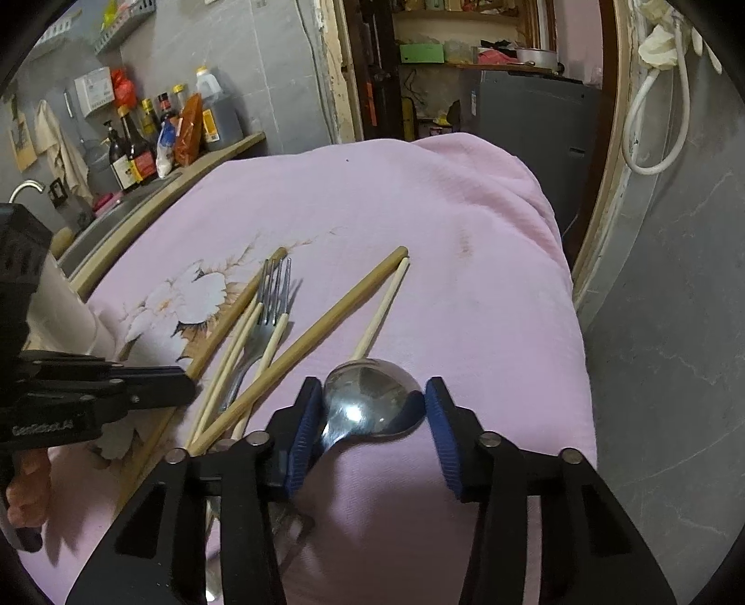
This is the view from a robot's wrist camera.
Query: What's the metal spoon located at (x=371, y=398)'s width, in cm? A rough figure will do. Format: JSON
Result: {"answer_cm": 4}
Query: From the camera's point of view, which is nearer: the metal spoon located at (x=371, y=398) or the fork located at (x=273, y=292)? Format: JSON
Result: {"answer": "metal spoon"}
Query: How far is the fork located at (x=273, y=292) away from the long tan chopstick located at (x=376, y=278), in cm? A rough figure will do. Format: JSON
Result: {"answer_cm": 7}
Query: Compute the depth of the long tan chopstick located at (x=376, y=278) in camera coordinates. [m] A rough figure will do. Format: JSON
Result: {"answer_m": 0.17}
